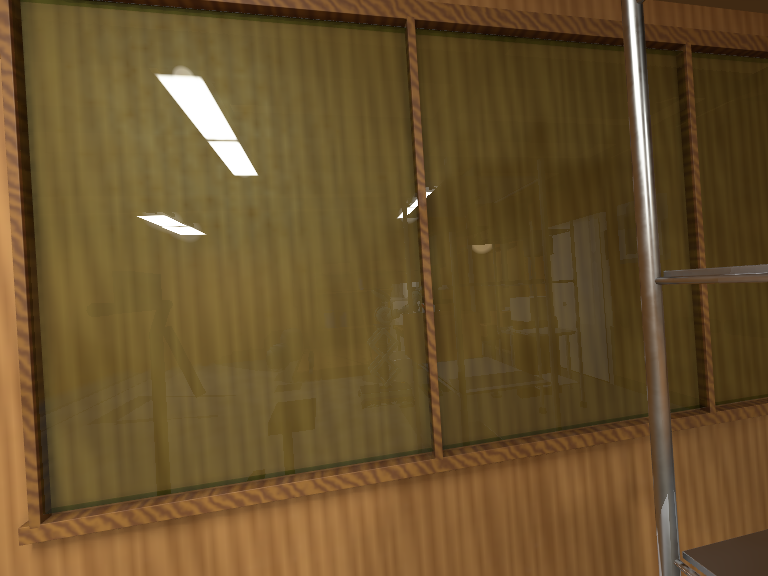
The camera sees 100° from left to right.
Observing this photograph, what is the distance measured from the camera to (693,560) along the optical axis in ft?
2.109

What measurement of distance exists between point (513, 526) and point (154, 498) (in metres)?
1.243

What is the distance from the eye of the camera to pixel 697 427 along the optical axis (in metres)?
1.363

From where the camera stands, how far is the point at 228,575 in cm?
102.5

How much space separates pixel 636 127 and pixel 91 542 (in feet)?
5.936

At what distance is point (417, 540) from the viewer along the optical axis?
1.137m

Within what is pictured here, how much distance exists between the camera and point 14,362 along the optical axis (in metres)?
0.930

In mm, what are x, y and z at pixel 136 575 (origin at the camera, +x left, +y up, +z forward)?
(758, -881, 978)

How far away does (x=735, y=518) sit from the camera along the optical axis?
1.393 metres

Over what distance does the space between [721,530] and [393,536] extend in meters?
1.457

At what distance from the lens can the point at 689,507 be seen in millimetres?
1350

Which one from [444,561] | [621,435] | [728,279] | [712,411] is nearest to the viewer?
[728,279]

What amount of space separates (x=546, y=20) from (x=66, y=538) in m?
2.368

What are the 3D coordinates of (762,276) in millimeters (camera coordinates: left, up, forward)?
(-591, 18, 498)

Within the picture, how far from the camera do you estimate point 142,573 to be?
98.1cm

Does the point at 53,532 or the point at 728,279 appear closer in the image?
the point at 728,279

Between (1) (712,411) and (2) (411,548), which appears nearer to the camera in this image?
(2) (411,548)

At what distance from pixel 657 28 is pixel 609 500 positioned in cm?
192.7

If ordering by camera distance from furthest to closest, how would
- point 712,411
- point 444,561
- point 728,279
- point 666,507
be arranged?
point 712,411
point 444,561
point 666,507
point 728,279

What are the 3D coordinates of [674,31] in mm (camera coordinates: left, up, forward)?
(-1203, 1062, 1323)

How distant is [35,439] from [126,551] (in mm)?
431

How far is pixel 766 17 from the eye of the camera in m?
1.466

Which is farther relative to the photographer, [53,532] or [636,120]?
[53,532]
